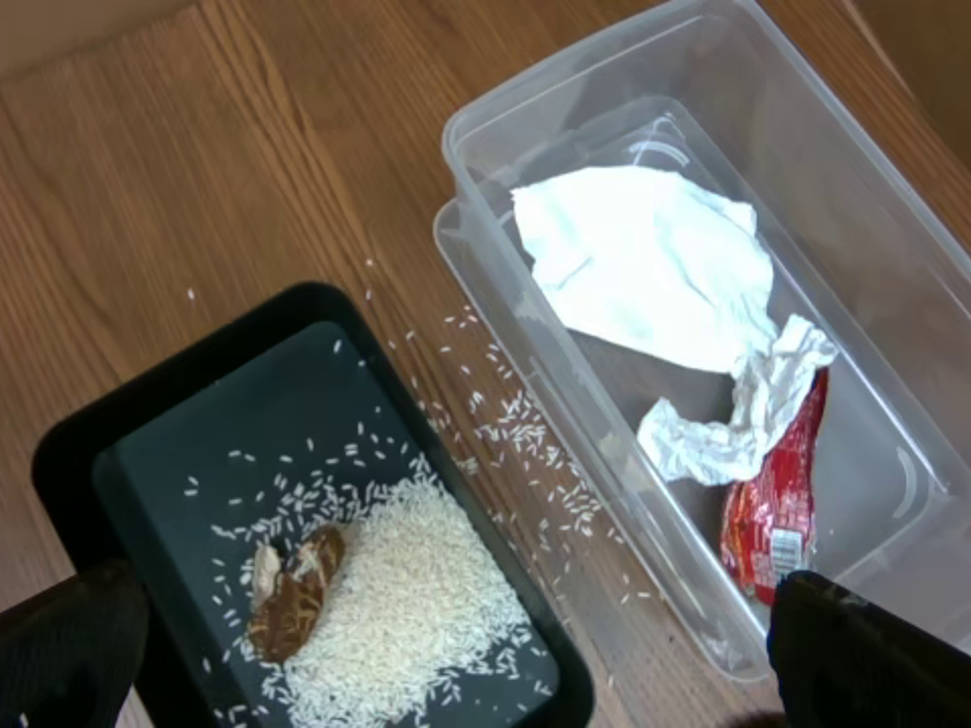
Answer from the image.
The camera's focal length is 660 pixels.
**Question:** In which lateral direction, left or right, does the red snack wrapper seen at (767, 534) sit relative to the gripper?
**Answer:** Right.

**Question:** is the white napkin seen at (654, 265) more right than the gripper fingers
True or false?
**Answer:** True.

**Question:** What's the along-axis gap between the gripper tips and the white napkin seen at (654, 265)?
**Answer:** ~30.6 cm.

**Question:** Tell me the along-axis distance from the gripper's tips to the red snack wrapper seen at (767, 534).
**Answer:** ~19.9 cm.

